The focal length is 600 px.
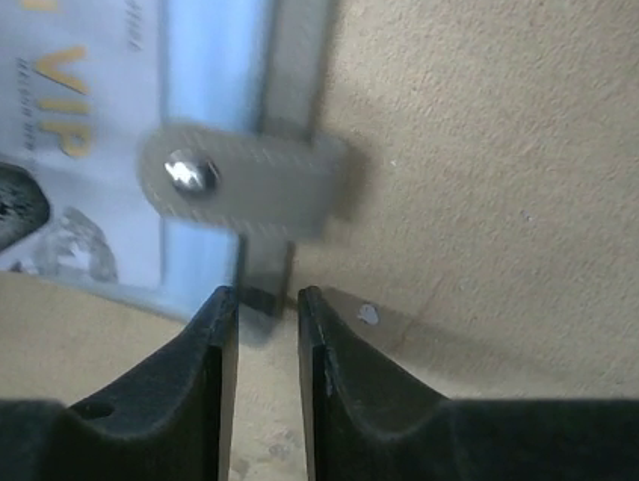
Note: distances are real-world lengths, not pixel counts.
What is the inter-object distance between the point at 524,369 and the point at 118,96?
11.6 centimetres

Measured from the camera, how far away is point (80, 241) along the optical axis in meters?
0.153

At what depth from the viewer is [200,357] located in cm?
9.7

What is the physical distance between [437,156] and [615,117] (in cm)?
3.5

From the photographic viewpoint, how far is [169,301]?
0.521ft

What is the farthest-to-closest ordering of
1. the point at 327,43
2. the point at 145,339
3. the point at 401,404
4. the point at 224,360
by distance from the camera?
1. the point at 145,339
2. the point at 327,43
3. the point at 224,360
4. the point at 401,404

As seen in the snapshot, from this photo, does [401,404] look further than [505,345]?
No

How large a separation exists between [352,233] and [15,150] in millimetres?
85

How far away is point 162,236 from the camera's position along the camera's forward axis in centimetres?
15.0

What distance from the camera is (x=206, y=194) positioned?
0.140m

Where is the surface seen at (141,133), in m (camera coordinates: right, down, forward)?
(-0.042, -0.025, 0.138)

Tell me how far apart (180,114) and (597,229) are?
94mm

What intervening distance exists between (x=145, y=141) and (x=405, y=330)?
7.9 centimetres

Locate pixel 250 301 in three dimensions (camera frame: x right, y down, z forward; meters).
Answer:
(-0.019, 0.016, 0.159)

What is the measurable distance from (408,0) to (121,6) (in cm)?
6.1

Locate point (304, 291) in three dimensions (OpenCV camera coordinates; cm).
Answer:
(-0.4, 1.2, 14.2)

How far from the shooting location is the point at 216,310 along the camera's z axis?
0.124 metres

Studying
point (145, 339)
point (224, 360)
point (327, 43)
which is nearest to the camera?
point (224, 360)

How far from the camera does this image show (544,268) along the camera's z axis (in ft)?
0.443

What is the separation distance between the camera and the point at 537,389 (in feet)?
0.485

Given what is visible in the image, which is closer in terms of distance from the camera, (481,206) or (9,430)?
(9,430)

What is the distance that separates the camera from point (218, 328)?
0.112 metres
